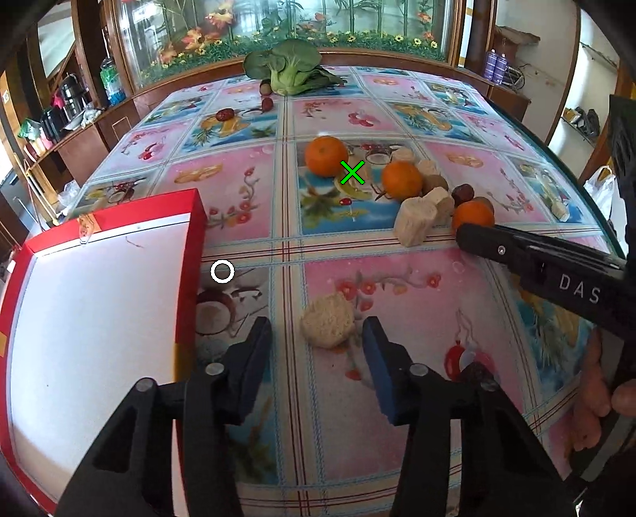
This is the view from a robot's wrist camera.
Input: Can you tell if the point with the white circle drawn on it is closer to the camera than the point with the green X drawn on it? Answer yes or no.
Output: Yes
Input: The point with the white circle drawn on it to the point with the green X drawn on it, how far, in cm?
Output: About 13.7 cm
